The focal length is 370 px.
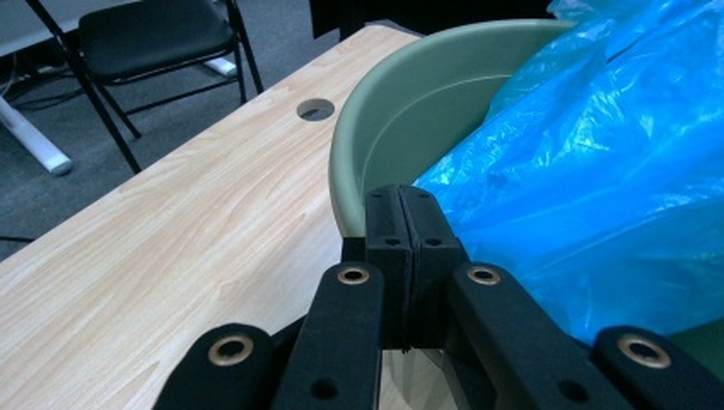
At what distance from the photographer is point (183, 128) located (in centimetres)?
141.5

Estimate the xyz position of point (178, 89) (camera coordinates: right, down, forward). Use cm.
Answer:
(-76.9, -48.6, 154.6)

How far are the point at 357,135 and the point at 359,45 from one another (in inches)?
19.33

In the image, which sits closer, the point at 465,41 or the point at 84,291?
the point at 465,41

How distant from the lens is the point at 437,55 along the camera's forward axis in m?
0.20

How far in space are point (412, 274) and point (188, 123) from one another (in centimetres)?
155.3

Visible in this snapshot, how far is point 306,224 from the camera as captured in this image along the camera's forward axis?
1.200ft

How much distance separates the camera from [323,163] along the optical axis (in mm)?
420

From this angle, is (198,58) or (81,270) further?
(198,58)

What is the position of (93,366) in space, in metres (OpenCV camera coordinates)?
(-0.206, 0.123, 0.282)

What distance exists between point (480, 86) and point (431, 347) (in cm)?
18.5

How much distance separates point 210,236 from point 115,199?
0.12 m

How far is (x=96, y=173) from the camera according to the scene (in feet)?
4.17

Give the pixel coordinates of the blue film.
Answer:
[598,187]

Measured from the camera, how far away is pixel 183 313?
308 mm

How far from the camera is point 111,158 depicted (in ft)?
4.33

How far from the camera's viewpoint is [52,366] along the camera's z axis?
0.927 feet

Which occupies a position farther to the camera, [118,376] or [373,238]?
[118,376]
